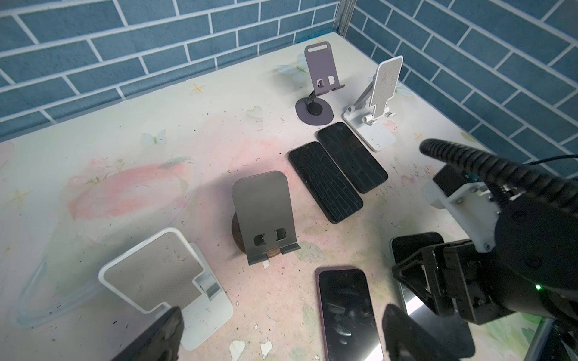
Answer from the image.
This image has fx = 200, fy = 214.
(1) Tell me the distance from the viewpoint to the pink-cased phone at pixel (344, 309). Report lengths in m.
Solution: 0.265 m.
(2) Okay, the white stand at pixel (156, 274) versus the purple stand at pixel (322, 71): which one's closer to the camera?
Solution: The white stand.
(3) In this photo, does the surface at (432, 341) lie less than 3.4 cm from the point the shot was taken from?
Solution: No.
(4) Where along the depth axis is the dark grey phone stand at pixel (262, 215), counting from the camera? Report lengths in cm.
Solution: 24.4 cm.
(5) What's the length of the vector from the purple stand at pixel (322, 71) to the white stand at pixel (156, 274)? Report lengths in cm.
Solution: 38.5 cm.
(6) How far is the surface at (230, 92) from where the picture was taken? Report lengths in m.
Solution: 0.430 m.
